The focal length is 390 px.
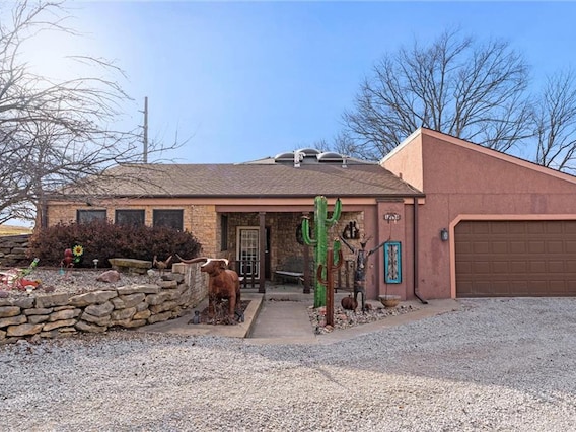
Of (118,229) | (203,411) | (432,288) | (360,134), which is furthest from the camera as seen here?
(360,134)

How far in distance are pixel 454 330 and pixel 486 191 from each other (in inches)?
188

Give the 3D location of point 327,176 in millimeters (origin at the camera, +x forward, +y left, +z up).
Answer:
(12118, -1205, 1200)

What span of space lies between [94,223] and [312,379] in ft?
19.7

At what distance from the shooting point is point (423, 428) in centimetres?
294

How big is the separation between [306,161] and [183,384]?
12260 mm

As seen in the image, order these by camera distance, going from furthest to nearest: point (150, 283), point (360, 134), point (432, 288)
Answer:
point (360, 134) → point (432, 288) → point (150, 283)

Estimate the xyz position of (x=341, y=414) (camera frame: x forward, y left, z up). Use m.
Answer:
(3.17, -0.43, -1.59)

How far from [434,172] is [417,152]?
0.77 meters

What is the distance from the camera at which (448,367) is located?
4.45 m

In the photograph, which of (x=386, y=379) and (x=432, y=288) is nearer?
(x=386, y=379)

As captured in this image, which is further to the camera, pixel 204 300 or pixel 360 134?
pixel 360 134

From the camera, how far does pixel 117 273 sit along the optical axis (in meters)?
6.58

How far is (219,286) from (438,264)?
19.0ft

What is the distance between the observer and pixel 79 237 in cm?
772

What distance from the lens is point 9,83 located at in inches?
180

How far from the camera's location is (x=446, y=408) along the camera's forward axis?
130 inches

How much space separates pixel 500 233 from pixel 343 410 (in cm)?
817

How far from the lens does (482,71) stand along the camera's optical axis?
2205cm

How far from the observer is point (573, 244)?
9.70 meters

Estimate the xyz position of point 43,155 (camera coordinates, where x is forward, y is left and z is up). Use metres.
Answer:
(4.47, 2.75, 0.68)

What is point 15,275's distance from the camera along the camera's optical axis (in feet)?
20.1

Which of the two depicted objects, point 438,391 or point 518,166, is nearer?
point 438,391
